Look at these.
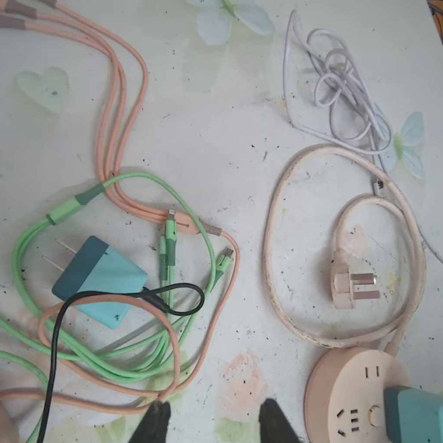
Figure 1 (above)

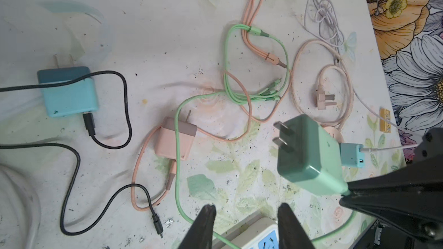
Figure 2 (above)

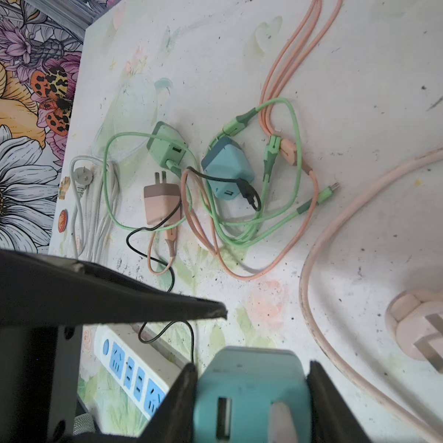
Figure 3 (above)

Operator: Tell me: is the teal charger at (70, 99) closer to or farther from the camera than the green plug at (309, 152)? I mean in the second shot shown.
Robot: farther
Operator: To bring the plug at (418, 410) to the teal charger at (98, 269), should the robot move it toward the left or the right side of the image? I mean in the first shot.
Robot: left
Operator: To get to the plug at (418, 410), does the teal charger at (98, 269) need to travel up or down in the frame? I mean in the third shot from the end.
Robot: down
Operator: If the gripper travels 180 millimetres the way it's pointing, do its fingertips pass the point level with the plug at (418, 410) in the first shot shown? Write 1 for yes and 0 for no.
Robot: 1
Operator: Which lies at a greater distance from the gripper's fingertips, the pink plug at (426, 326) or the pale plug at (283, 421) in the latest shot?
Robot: pink plug
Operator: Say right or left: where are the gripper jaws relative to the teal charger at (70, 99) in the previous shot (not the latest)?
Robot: right
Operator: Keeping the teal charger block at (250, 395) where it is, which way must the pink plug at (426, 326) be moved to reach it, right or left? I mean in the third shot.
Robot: left
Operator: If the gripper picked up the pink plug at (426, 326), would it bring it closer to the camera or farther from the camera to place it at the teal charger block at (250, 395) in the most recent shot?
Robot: closer
